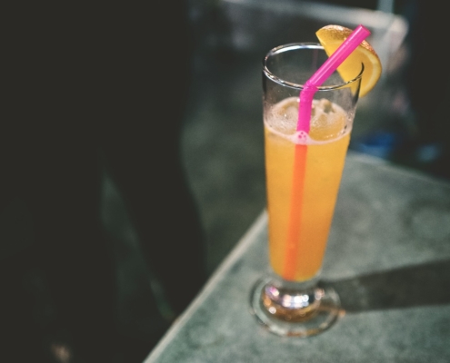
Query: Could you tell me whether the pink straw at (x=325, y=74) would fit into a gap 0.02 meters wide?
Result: yes
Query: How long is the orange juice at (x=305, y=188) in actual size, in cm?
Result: It comes to about 13.1 centimeters.
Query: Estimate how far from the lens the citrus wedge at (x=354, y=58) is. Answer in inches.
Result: That's 18.9 inches.
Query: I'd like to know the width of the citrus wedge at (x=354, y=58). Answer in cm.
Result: About 2.8 centimeters.
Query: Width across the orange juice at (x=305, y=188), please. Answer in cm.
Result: 5.1 centimeters or so.
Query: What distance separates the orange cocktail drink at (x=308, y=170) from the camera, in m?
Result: Estimated at 0.495 meters.
